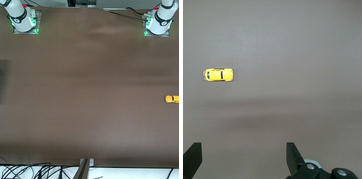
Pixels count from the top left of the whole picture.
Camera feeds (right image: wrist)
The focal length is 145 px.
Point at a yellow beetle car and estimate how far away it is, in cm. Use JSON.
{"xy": [218, 75], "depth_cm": 52.9}
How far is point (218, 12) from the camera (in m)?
0.520
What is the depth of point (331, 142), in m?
0.619
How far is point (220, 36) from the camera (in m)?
0.534
